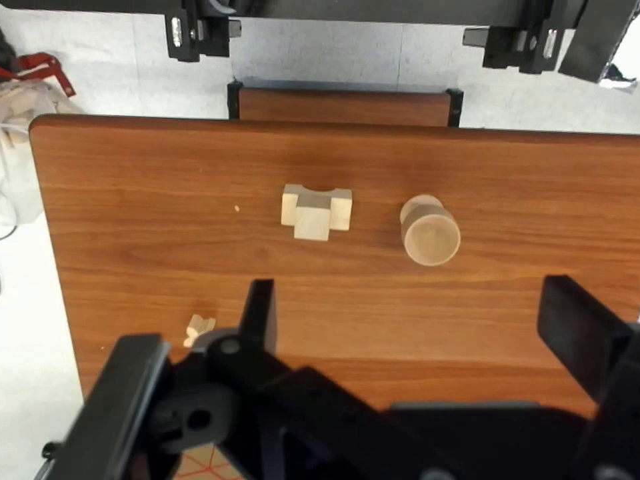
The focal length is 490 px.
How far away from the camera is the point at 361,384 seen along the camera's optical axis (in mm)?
537

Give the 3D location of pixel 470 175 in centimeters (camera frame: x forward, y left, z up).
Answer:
(43.2, -13.4, 5.7)

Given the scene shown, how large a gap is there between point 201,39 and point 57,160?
0.188 metres

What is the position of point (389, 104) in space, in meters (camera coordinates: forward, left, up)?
(1.042, -0.149, 0.290)

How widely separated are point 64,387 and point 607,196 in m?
1.688

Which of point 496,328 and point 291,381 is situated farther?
point 496,328

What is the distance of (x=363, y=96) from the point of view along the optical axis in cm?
105.7

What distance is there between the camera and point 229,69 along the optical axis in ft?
3.738

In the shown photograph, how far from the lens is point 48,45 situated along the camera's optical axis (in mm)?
1167

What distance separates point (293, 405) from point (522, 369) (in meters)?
0.491

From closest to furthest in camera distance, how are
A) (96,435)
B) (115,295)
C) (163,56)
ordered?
1. (96,435)
2. (115,295)
3. (163,56)

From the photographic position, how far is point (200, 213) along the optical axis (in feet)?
1.531

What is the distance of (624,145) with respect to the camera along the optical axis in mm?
414

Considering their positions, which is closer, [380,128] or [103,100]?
[380,128]

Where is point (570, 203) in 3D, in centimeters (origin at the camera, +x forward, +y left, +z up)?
(43.5, -22.4, 3.3)

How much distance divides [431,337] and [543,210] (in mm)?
168

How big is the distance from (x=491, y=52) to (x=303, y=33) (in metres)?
0.743

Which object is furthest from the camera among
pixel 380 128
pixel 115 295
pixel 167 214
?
pixel 115 295

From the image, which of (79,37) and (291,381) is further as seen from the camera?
(79,37)

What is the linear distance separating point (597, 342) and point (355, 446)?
0.085 meters

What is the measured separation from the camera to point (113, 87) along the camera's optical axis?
3.909ft

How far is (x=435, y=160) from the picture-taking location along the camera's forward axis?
0.429m

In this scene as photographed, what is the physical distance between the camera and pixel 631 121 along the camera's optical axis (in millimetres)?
1126
